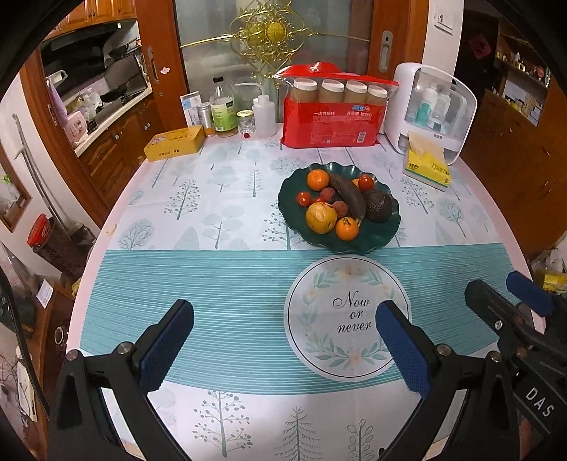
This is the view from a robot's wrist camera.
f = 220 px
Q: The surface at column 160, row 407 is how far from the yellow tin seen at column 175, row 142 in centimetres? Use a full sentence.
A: The surface at column 160, row 407 lies at a distance from the yellow tin seen at column 175, row 142 of about 63.1 cm.
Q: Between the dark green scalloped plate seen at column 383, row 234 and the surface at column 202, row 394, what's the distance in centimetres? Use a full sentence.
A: The distance of the dark green scalloped plate seen at column 383, row 234 from the surface at column 202, row 394 is about 39.2 cm.
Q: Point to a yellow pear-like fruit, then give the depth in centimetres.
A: column 321, row 217, 34.6 cm
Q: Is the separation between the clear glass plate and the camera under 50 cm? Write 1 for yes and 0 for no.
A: There isn't a clear glass plate in this view.
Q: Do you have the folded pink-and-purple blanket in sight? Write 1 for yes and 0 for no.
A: 0
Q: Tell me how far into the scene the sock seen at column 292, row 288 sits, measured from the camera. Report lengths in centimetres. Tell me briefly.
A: I can't see the sock here.
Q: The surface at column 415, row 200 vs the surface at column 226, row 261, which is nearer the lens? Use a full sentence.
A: In the comparison between the surface at column 415, row 200 and the surface at column 226, row 261, the closer to the camera is the surface at column 226, row 261.
